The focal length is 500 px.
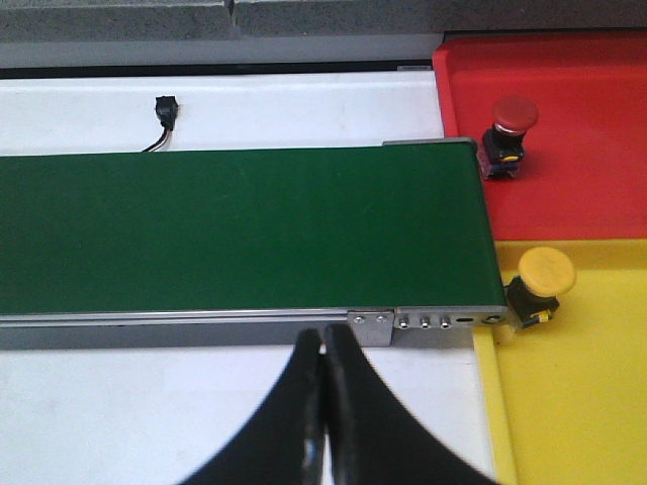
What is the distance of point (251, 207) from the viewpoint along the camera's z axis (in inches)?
15.52

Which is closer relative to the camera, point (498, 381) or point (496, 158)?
point (498, 381)

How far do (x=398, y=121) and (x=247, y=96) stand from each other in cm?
17.2

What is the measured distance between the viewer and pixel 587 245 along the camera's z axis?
40.6cm

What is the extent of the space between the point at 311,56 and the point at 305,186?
230mm

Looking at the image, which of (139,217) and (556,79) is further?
(556,79)

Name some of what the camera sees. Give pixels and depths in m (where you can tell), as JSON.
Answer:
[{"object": "cable", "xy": [162, 106]}, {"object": "red button", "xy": [513, 113], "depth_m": 0.422}, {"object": "red tray", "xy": [576, 172], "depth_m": 0.481}, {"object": "yellow tray", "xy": [586, 404], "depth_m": 0.365}, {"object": "yellow button", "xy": [545, 272], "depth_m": 0.343}]

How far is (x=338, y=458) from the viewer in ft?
0.264

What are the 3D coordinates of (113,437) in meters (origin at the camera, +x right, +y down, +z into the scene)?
(-0.154, 0.154, 0.374)

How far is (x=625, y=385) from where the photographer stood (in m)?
0.371

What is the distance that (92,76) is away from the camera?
590 mm

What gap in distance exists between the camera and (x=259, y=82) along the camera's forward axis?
57.3cm

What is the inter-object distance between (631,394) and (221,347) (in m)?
0.311

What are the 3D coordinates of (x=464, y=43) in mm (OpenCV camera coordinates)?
(153, -199, 534)

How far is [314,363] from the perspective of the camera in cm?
9.4

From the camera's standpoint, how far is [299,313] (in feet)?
1.143

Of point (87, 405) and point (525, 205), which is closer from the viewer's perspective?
point (87, 405)

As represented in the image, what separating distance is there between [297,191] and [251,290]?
0.092 meters
